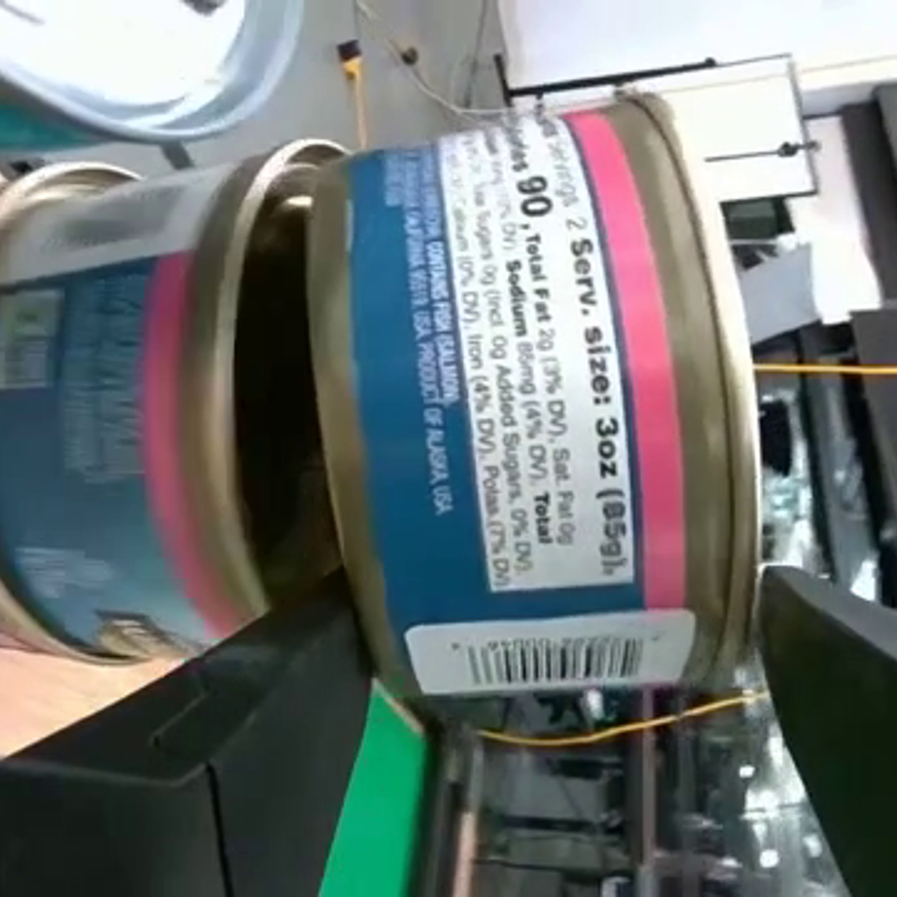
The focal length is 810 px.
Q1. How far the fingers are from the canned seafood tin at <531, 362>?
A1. Approx. 0.036 m.

